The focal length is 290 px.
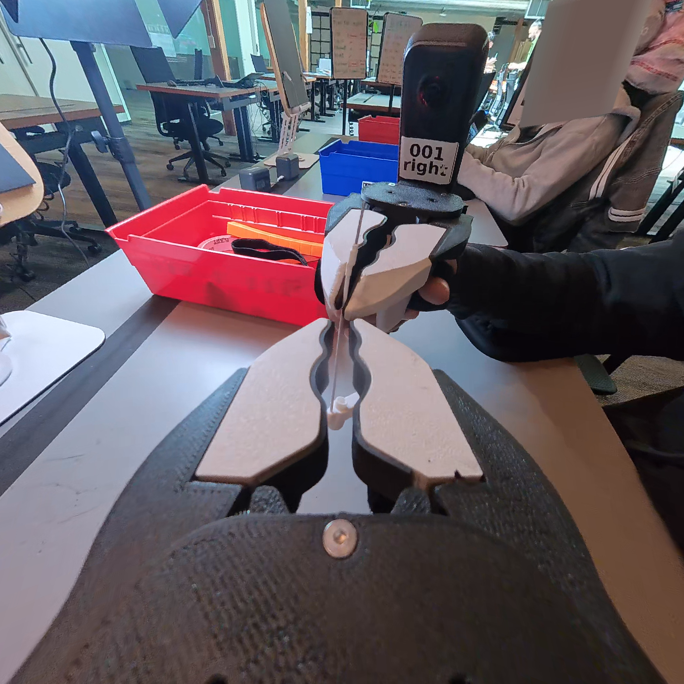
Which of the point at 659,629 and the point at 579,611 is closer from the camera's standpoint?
the point at 579,611

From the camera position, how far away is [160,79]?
8.974 ft

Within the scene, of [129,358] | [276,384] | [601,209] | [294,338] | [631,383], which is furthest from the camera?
[631,383]

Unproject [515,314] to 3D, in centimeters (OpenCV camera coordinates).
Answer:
(19.9, -3.1, 32.9)

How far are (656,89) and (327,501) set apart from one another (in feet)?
3.73

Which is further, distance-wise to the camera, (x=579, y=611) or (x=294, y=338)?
(x=294, y=338)

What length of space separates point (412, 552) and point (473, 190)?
1.02 m

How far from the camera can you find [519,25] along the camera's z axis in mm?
4155

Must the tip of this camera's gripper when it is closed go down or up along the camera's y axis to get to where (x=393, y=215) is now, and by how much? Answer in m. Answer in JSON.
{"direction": "up", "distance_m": 0.077}

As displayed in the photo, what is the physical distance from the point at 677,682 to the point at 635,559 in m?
0.07

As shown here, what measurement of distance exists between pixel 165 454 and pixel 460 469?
0.07 meters

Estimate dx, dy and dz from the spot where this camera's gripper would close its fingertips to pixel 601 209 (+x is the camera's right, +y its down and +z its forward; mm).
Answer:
(737, -367, 670)

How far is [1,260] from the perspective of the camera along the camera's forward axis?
1.75m

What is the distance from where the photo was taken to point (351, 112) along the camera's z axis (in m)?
2.50

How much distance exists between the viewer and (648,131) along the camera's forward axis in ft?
2.29

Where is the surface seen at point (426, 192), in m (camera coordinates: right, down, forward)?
(0.062, -0.110, 0.210)

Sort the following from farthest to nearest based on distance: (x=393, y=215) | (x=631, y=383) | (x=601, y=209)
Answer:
1. (x=631, y=383)
2. (x=601, y=209)
3. (x=393, y=215)

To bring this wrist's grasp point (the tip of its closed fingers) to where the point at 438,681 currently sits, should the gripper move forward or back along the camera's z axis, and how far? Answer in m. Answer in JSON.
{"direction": "back", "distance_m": 0.108}

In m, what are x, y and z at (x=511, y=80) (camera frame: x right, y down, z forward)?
(2.207, -3.403, 3.732)

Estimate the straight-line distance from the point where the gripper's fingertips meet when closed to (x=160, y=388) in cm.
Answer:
27.4

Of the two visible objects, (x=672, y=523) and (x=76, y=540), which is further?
(x=672, y=523)

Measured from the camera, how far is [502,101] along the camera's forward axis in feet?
11.90

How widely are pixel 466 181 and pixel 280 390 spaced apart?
983 millimetres

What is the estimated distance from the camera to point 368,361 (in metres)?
0.10

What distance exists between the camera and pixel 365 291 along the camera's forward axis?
0.13m

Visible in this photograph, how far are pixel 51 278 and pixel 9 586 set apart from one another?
2117 mm

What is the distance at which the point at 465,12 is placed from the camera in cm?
474.7
